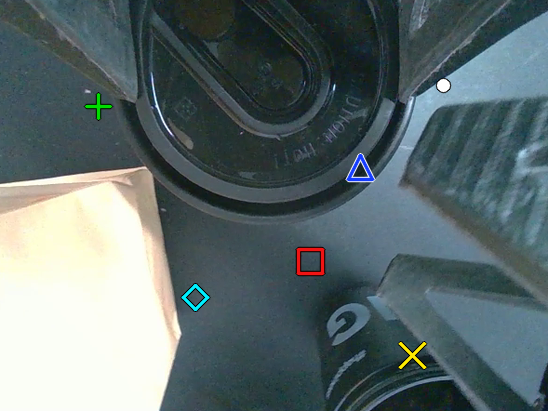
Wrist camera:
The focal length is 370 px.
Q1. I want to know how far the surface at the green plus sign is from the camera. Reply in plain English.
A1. Looks like 8.1 inches.

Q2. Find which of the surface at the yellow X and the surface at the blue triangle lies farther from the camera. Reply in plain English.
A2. It's the surface at the yellow X.

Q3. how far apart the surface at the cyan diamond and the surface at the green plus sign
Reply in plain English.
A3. Roughly 5.2 inches.

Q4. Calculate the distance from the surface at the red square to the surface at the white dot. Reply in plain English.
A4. Best guess: 5.5 inches.

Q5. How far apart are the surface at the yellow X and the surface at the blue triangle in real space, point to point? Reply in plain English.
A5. I get 4.2 inches.

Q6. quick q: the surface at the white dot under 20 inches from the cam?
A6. Yes.

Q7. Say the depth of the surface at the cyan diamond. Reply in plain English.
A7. The camera is 9.6 inches from the surface at the cyan diamond.

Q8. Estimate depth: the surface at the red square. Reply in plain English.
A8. About 9.6 inches from the camera.

